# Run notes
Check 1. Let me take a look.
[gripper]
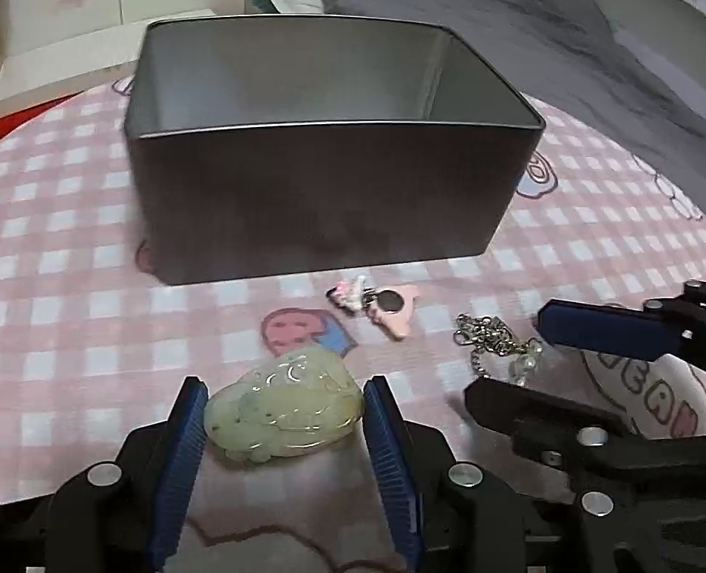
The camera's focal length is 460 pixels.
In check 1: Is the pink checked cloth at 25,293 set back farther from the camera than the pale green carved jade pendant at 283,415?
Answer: Yes.
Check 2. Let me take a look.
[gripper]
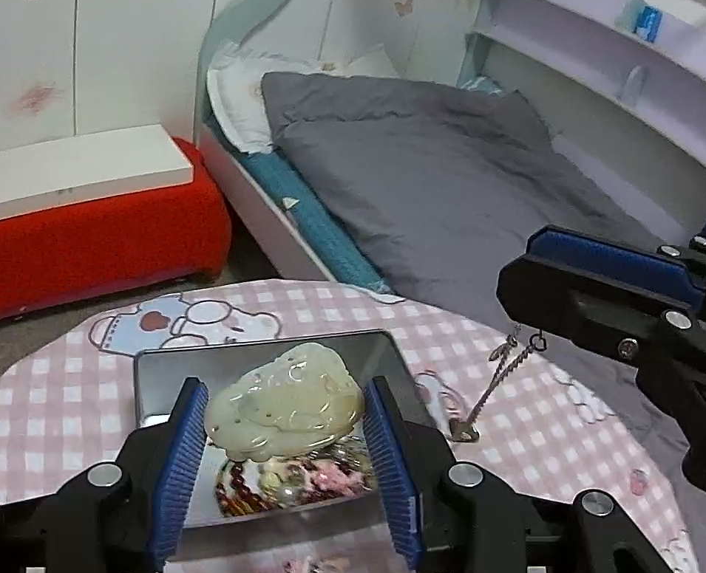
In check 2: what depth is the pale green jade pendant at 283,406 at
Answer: About 12cm.
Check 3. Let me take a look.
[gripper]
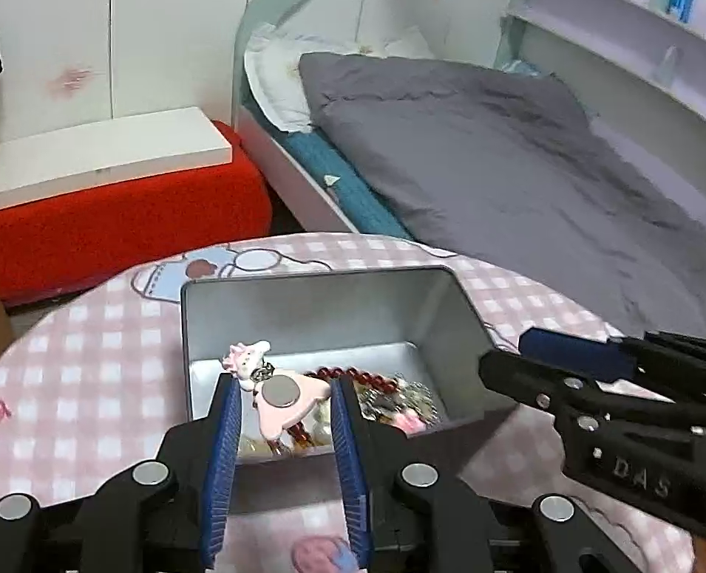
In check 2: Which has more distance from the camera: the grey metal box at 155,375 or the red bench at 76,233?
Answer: Probably the red bench.
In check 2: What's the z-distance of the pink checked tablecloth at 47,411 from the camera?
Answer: Its depth is about 23cm.
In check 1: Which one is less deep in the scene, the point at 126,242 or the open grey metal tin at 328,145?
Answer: The nearer one is the open grey metal tin at 328,145.
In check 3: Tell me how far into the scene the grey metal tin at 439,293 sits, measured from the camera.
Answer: 25cm.
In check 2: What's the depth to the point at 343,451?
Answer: I'd say 25cm.
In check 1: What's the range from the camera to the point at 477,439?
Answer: The camera is 14cm from the point at 477,439.
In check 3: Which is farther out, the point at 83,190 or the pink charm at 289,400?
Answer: The point at 83,190 is farther.
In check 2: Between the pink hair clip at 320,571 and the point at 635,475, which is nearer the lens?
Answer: The pink hair clip at 320,571.
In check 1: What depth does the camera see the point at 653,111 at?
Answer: Estimated at 86cm.
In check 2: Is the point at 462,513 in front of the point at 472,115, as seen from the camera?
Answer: Yes.
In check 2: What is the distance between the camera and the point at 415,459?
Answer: Somewhere near 9cm.
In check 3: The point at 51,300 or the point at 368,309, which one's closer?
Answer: The point at 368,309, it seems.
